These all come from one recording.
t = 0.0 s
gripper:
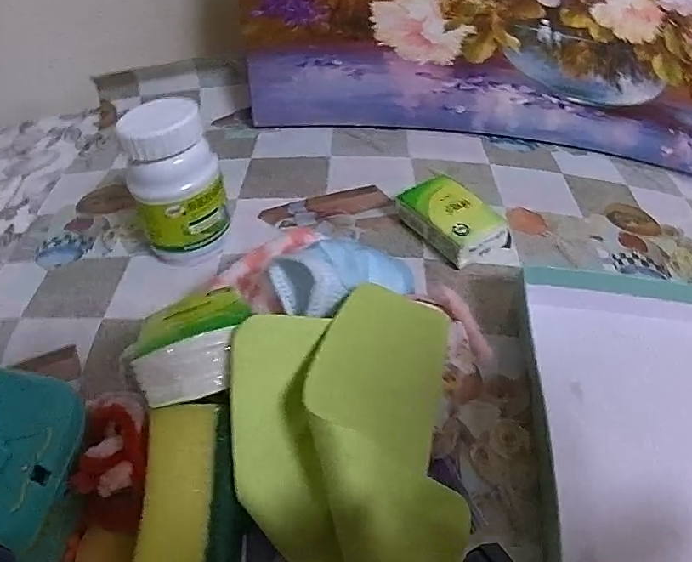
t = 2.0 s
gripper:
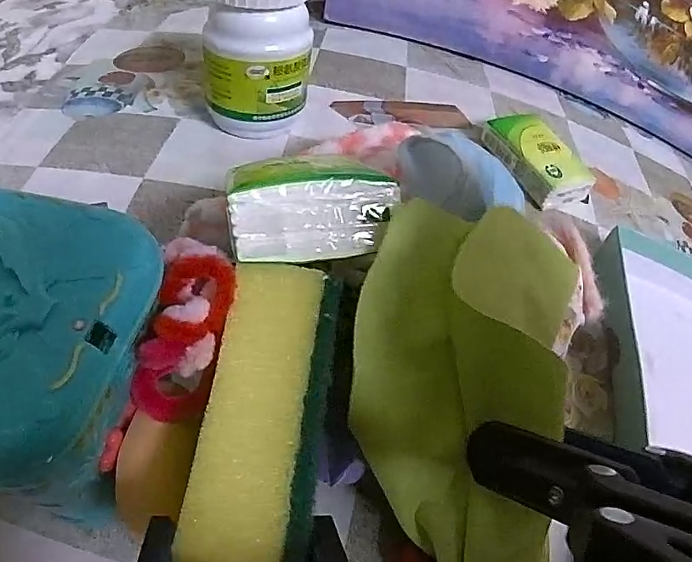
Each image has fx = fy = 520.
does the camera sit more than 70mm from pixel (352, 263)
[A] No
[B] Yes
B
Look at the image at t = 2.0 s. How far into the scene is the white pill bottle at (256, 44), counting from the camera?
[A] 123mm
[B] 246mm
B
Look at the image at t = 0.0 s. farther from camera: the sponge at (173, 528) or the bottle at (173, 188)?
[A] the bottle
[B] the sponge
A
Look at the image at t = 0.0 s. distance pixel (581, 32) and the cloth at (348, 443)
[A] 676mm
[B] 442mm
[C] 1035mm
B
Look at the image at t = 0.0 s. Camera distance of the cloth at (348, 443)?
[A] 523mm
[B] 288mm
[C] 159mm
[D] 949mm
C
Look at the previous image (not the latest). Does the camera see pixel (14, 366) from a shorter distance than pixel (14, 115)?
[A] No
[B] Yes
B
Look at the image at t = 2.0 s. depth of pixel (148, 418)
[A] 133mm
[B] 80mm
A
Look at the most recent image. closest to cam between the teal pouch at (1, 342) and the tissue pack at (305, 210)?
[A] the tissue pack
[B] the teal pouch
B
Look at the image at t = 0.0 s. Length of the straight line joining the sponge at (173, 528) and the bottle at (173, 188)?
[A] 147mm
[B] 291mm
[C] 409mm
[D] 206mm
D
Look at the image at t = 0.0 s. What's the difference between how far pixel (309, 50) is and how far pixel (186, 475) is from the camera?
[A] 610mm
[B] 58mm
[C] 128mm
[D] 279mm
D
